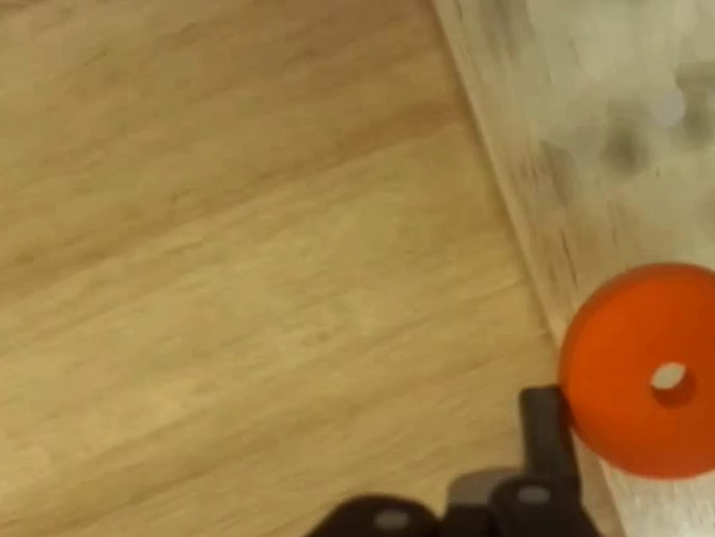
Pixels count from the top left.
What's the camera depth reading for the surface at (12, 400) in mm?
Answer: approximately 203 mm
Give me the difference in range between the surface at (442, 248) and the surface at (672, 266), the first being farther. [mm]
Answer: approximately 38 mm
How much distance separates the camera from the wooden rack @ (591, 12) in mm?
Answer: approximately 176 mm
Give me the range from the camera to the surface at (526, 292). [mm]
Answer: approximately 199 mm
Let me know the depth of the surface at (693, 172). [mm]
Answer: approximately 182 mm
